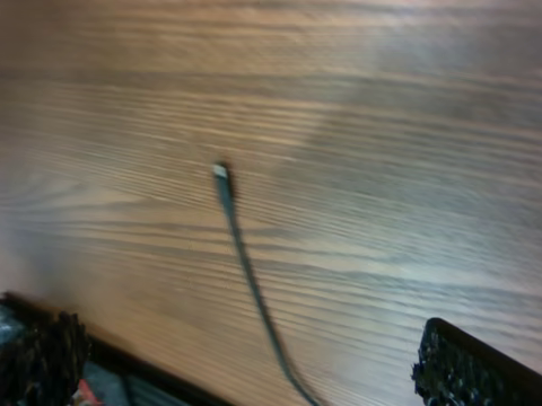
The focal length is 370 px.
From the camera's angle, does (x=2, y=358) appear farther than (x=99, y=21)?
No

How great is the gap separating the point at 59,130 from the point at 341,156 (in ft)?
0.73

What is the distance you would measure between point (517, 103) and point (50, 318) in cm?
51.4

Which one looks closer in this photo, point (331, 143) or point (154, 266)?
point (331, 143)

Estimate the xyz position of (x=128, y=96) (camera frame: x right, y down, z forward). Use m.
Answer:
(-0.093, -0.069, 0.233)

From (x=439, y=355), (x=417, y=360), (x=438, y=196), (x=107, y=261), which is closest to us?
(x=439, y=355)

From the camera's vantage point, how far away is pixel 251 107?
198mm

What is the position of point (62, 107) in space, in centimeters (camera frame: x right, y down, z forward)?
(-15.5, -7.1, 26.5)

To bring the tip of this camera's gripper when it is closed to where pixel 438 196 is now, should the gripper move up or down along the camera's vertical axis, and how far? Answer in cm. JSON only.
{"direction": "up", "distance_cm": 3.7}

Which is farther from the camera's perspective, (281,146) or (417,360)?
(417,360)

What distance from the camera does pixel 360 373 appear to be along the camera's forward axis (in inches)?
9.78

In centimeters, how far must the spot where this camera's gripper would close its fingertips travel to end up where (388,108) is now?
12.1

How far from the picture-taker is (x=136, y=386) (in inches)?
14.97

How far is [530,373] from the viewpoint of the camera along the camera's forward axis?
2.63 inches

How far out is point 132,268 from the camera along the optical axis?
12.41 inches

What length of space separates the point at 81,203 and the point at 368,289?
243 millimetres

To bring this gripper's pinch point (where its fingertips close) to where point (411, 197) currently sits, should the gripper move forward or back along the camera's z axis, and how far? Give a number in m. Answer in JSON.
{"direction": "forward", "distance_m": 0.087}

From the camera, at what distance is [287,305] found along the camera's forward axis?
0.25 meters

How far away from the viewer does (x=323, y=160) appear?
0.19 m

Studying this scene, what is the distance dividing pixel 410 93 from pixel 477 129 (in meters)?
0.03

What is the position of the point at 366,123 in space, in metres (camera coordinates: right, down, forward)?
(0.045, -0.038, 0.176)

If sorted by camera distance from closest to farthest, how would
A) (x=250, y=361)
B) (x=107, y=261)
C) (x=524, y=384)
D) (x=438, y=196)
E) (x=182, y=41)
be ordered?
(x=524, y=384), (x=438, y=196), (x=182, y=41), (x=250, y=361), (x=107, y=261)

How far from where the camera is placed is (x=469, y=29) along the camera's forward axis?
0.14 metres

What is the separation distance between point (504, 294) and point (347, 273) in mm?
78

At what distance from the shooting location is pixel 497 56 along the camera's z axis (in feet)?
0.47

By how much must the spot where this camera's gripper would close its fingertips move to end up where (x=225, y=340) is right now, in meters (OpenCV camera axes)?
(-0.034, 0.078, 0.205)

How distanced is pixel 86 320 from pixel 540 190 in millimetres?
427
